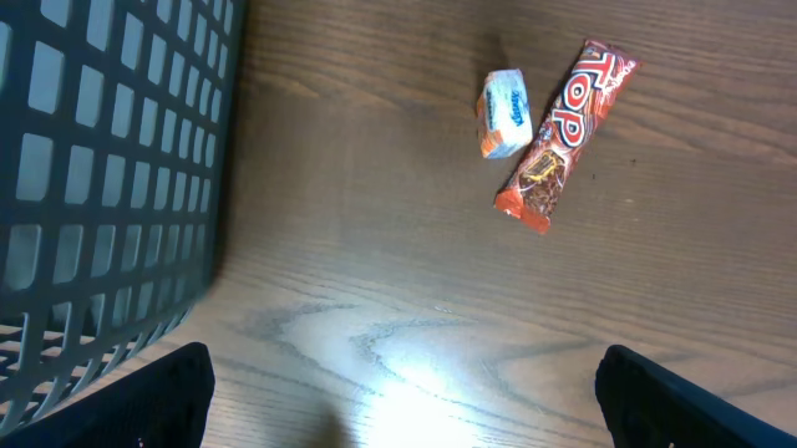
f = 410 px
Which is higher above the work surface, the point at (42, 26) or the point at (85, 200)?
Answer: point at (42, 26)
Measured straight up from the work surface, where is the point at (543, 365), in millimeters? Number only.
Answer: 0
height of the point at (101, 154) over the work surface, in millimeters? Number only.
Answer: 180
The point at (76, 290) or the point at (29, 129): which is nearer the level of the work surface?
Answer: point at (76, 290)
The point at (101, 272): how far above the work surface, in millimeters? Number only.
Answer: 167
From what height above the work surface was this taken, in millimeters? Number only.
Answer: 364
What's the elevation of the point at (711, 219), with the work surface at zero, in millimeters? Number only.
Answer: 0
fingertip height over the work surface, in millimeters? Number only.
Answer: 268
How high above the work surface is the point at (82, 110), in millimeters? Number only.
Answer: 197
